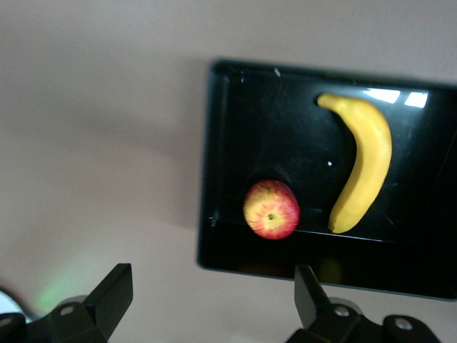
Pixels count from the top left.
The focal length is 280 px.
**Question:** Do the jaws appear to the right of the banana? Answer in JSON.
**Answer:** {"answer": false}

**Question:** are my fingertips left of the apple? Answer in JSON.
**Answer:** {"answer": true}

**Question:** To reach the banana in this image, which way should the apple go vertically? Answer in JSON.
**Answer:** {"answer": "up"}

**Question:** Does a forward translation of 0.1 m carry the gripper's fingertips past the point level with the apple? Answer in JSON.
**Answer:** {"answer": false}

